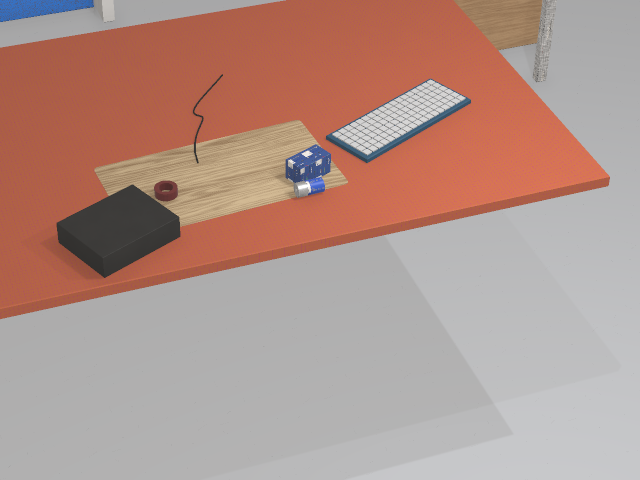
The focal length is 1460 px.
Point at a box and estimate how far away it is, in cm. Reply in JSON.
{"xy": [118, 230], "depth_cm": 297.7}
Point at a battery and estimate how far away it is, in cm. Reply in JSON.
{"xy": [309, 187], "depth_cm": 315.0}
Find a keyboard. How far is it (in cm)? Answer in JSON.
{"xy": [398, 120], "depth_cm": 337.9}
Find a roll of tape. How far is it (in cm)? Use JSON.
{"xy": [166, 186], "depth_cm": 317.2}
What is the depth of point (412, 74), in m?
3.569
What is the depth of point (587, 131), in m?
5.057
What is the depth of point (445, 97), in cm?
345.9
